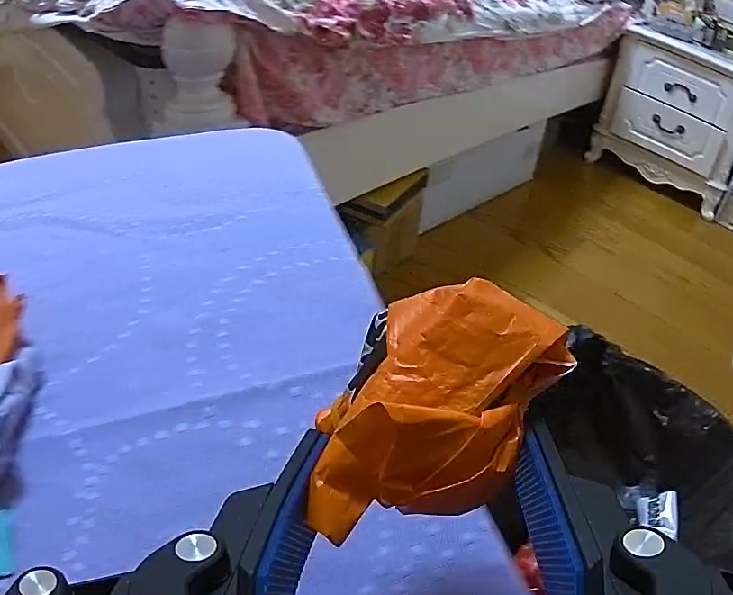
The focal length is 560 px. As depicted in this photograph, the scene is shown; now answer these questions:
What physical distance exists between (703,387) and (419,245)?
755 millimetres

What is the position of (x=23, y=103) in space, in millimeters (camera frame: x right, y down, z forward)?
(-978, -540, 1273)

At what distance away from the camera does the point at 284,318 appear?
0.781ft

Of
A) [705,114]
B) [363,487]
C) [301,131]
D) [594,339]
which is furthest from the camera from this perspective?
[705,114]

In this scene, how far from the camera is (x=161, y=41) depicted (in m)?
0.580

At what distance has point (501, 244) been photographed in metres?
1.390

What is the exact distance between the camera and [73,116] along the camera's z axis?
94.7 centimetres

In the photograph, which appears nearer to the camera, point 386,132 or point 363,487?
point 363,487

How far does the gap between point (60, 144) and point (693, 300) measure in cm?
162.9

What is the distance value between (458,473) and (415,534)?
0.076 meters

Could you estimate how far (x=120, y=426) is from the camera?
0.614 feet

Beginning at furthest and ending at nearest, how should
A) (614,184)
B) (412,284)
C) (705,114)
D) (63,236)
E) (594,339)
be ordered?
(614,184) > (705,114) > (412,284) > (594,339) > (63,236)

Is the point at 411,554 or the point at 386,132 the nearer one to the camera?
the point at 411,554

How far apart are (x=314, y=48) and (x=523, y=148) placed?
984mm

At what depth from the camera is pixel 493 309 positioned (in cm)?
11.2

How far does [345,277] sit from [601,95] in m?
1.906

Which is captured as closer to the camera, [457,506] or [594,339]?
[457,506]

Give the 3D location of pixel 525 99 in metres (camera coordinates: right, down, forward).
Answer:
(0.412, -0.527, 1.354)

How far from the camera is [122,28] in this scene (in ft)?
2.062

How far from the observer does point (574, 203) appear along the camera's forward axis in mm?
1617

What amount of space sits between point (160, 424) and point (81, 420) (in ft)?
0.109

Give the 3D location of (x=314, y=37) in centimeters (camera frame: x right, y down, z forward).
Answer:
(-7.4, -34.4, 67.6)

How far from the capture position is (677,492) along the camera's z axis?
381 mm
